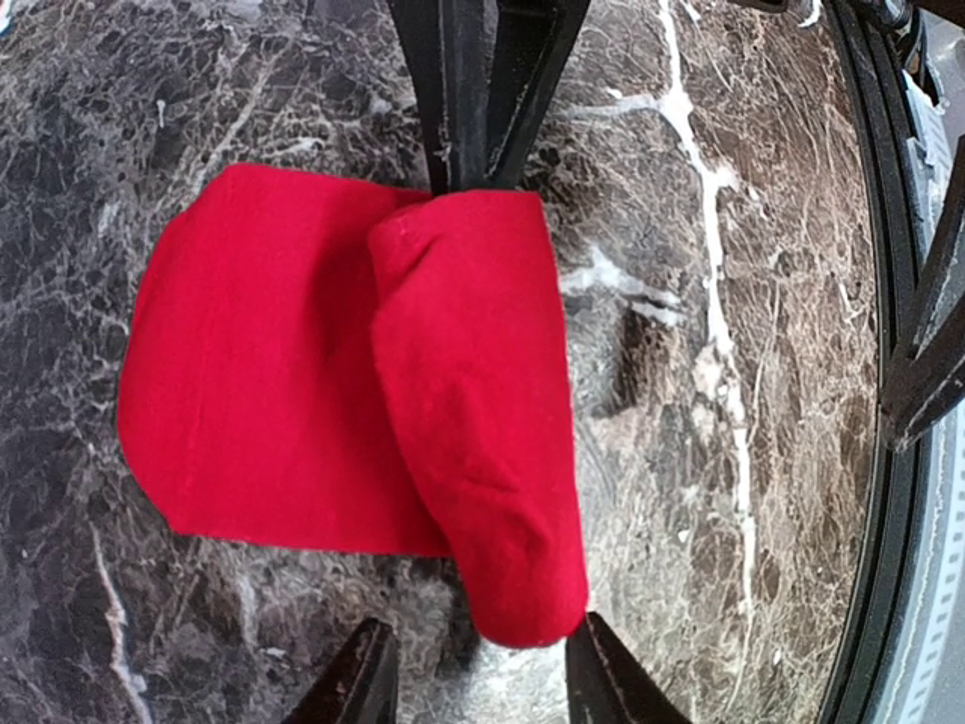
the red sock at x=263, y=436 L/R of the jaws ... left
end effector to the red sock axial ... 2 cm
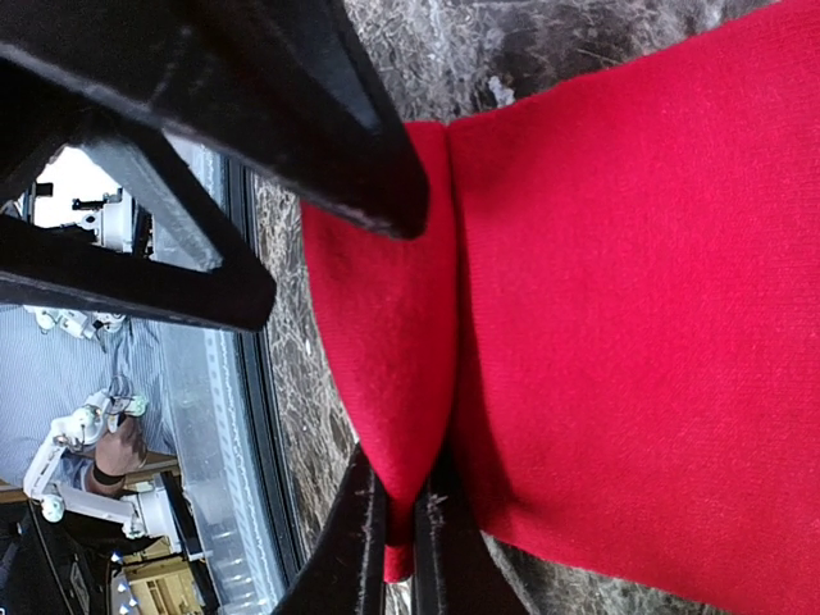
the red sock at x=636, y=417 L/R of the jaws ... right
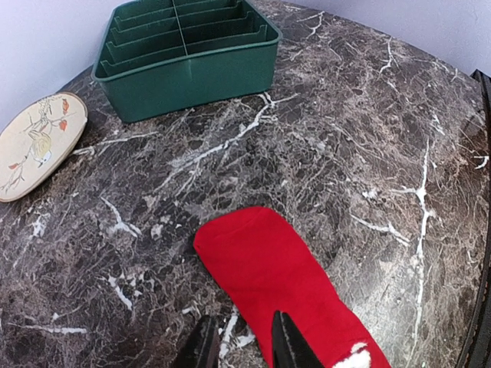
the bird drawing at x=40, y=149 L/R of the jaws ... left
